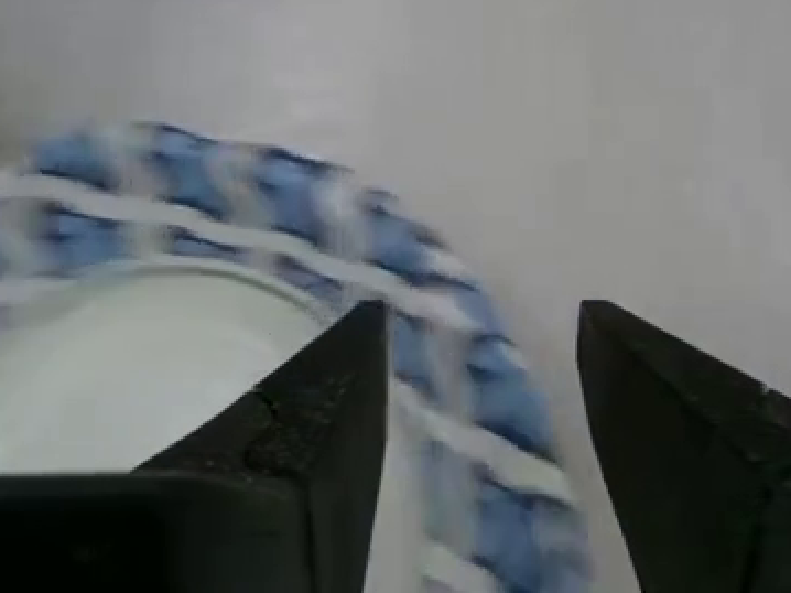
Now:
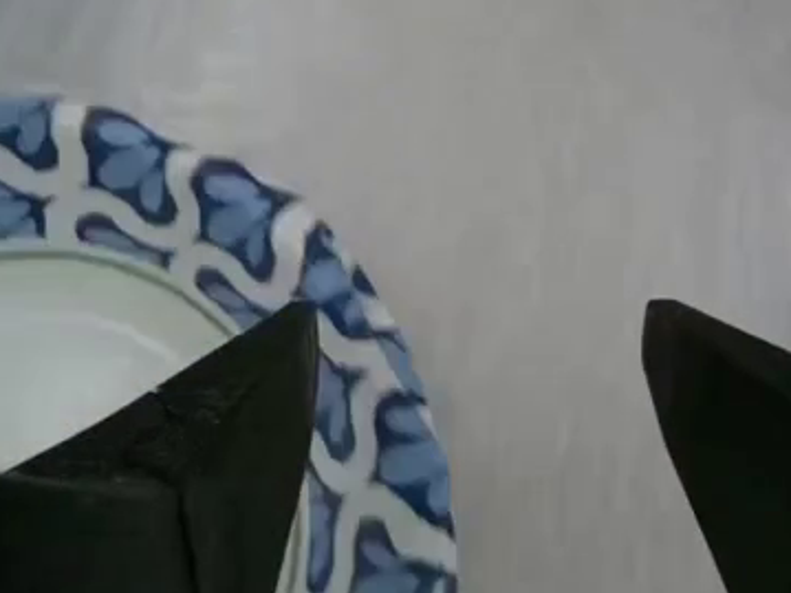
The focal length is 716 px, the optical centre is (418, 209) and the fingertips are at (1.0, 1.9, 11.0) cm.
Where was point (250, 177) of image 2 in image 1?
[299, 159]
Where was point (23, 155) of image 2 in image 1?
[94, 184]
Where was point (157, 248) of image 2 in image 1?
[234, 246]
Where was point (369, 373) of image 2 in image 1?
[451, 320]
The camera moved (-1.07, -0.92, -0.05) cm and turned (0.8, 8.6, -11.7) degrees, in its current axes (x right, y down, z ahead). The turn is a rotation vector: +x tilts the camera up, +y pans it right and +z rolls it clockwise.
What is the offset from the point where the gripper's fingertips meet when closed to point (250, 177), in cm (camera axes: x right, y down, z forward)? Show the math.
Same point in image 1: (299, 159)
Lens distortion: small
Without the rotation = (299, 159) rotated by (-0.8, -8.6, 11.7) degrees = (198, 132)
Parallax in x = 198 - 250 = -52 px
Pixels from centre = 198 - 418 = -220 px
Depth = (focal length * move right - pixels from centre * move ahead) / parallax = (716 * (-1.07) - (-220) * (-0.05)) / (-52) = (-766.12 - 11) / (-52) = -777.12 / (-52) = 14.9 cm
Right of the camera = (x - centre x) * depth / focal length = (250 - 418) * 14.9 / 716 = -3.5 cm
Down from the camera = (y - centre y) * depth / focal length = (177 - 209) * 14.9 / 716 = -0.7 cm
Offset = (right, down, depth) - fingertips = (-3.5, -0.7, 14.9) - (1.0, 1.9, 11.0) = (-4.5, -2.6, 3.9) cm
Between the fingers? no
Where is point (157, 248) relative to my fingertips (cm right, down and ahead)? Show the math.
Same point in image 1: (234, 246)
Lens distortion: small
Without the rotation = (234, 246) rotated by (-0.8, -8.6, 11.7) degrees = (109, 207)
Parallax in x = 109 - 157 = -48 px
Pixels from centre = 109 - 418 = -309 px
Depth = (focal length * move right - pixels from centre * move ahead) / parallax = (716 * (-1.07) - (-309) * (-0.05)) / (-48) = (-766.12 - 15.45) / (-48) = -781.57 / (-48) = 16.3 cm
Right of the camera = (x - centre x) * depth / focal length = (157 - 418) * 16.3 / 716 = -5.9 cm
Down from the camera = (y - centre y) * depth / focal length = (248 - 209) * 16.3 / 716 = 0.9 cm
Offset = (right, down, depth) - fingertips = (-5.9, 0.9, 16.3) - (1.0, 1.9, 11.0) = (-6.9, -1.0, 5.3) cm
Between the fingers? no
